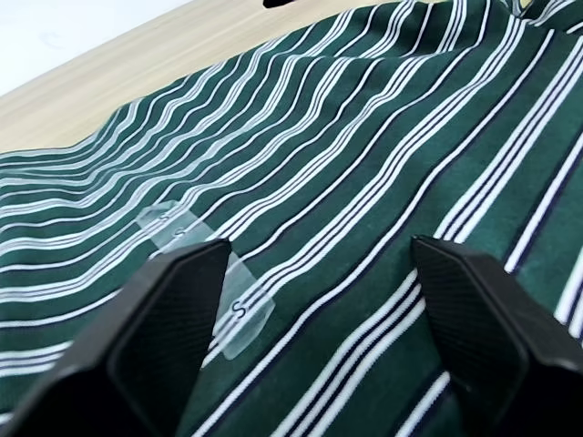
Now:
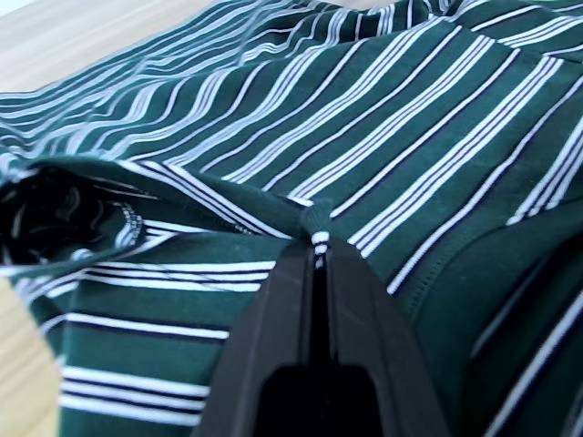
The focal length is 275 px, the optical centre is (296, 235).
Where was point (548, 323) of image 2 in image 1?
on the gripper
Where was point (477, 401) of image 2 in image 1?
on the gripper
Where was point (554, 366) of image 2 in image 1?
on the gripper
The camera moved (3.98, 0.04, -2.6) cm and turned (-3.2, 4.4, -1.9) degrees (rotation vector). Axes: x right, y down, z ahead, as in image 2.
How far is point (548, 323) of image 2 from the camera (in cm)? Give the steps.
Same point in image 1: it moves with the camera, so can't triangulate
Depth by eye ≈ 6.4 cm
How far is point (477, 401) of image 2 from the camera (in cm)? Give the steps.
Same point in image 1: it moves with the camera, so can't triangulate
Depth by eye ≈ 6.2 cm
